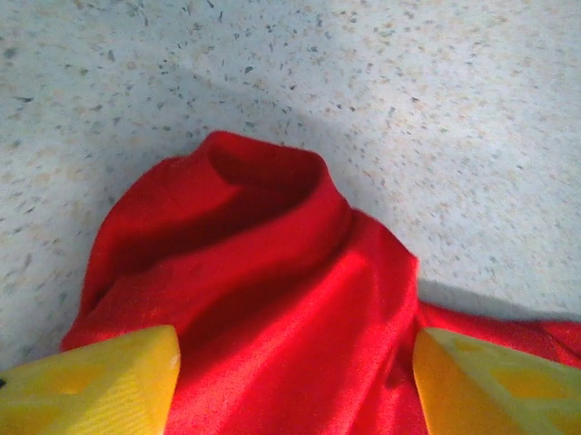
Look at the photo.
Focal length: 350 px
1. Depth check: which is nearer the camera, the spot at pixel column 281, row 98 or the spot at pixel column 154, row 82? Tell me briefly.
The spot at pixel column 154, row 82 is the nearer one.
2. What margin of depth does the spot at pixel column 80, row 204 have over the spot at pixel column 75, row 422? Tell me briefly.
by 3.6 inches
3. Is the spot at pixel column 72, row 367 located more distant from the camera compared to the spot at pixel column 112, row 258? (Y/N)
N
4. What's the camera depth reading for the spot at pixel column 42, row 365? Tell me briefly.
Approximately 2.7 inches.
